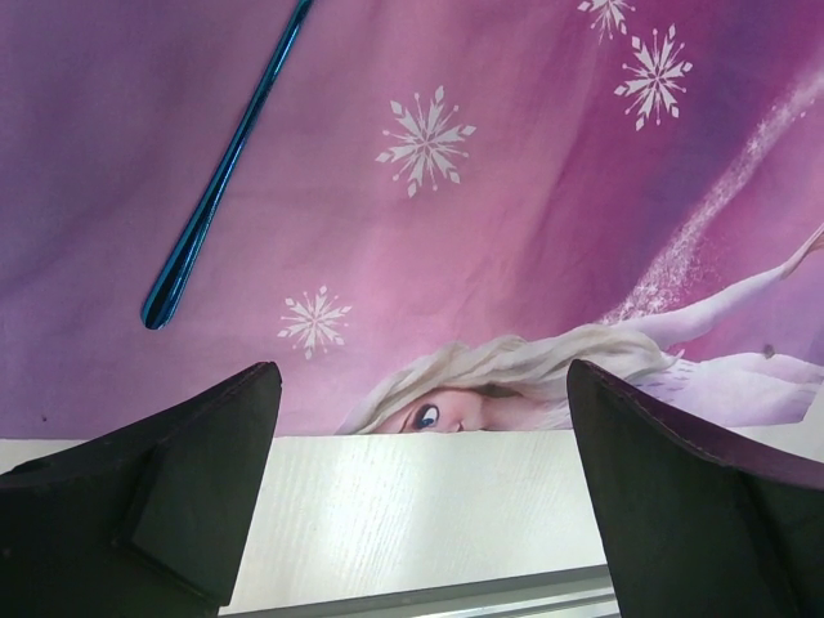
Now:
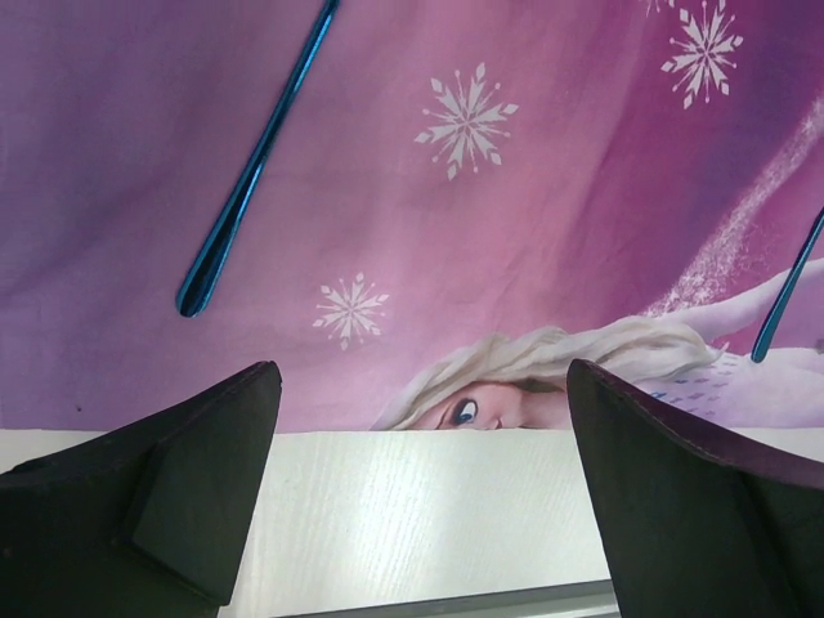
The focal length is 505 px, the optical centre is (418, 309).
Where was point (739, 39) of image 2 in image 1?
[689, 65]
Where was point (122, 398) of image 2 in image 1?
[89, 407]
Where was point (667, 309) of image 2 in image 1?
[622, 317]
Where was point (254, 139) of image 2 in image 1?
[216, 159]
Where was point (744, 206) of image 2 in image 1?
[695, 220]
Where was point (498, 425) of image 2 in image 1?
[460, 428]
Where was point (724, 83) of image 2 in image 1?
[674, 106]
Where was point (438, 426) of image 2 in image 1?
[401, 430]
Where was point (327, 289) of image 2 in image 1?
[291, 301]
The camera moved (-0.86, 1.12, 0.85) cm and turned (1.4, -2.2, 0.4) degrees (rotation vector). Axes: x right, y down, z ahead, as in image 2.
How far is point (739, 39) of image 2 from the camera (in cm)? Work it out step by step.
Same point in image 1: (689, 65)
Lens distortion: small
With the camera's turn undone = (689, 65) rotated by (-1.4, 2.2, -0.4) degrees = (709, 73)
Disparity in y = 73 - 39 = 34 px
Pixels from centre = 73 - 309 = -236 px
Depth = (focal length * move down - pixels from centre * move ahead) / disparity = (505 * 1.12 - (-236) * 0.85) / 34 = (565.6 - (-200.6)) / 34 = 766.2 / 34 = 22.5 cm
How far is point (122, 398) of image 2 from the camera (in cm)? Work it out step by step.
Same point in image 1: (89, 407)
Lens distortion: small
With the camera's turn undone = (89, 407) rotated by (-1.4, 2.2, -0.4) degrees = (115, 420)
Disparity in y = 420 - 398 = 22 px
Pixels from centre = 420 - 309 = 111 px
Depth = (focal length * move down - pixels from centre * move ahead) / disparity = (505 * 1.12 - 111 * 0.85) / 22 = (565.6 - 94.35) / 22 = 471.25 / 22 = 21.4 cm
